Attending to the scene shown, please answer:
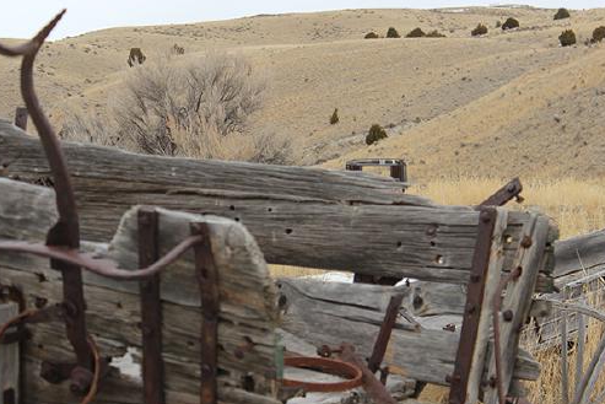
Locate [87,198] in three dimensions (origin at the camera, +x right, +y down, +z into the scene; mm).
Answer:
(-721, -12, 3055)

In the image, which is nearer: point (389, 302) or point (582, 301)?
point (389, 302)

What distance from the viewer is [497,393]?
2.95 m

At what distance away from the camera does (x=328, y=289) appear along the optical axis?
3314 mm

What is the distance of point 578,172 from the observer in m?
22.9

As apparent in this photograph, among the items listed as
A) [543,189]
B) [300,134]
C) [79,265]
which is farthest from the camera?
[300,134]

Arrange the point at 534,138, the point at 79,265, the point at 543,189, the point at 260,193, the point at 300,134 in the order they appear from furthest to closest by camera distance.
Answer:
the point at 300,134, the point at 534,138, the point at 543,189, the point at 260,193, the point at 79,265

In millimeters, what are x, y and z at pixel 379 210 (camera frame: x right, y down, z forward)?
(251, 28, 2957)

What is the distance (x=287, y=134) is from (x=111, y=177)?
15.7 meters

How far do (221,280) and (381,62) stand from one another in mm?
48690

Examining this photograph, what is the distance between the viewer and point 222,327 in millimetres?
1814

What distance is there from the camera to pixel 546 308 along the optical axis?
121 inches

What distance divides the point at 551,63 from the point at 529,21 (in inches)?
1300

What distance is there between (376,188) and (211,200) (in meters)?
0.54

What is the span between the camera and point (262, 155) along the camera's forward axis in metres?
17.1

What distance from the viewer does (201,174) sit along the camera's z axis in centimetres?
299

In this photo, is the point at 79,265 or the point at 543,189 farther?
the point at 543,189

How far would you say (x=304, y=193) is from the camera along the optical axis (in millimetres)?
3018

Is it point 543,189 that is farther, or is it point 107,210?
point 543,189

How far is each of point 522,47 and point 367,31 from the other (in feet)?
105

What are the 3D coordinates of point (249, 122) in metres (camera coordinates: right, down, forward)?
(-1.33, -2.02, 23.02)

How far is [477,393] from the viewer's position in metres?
2.96

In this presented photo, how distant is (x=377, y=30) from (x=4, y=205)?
7746 cm
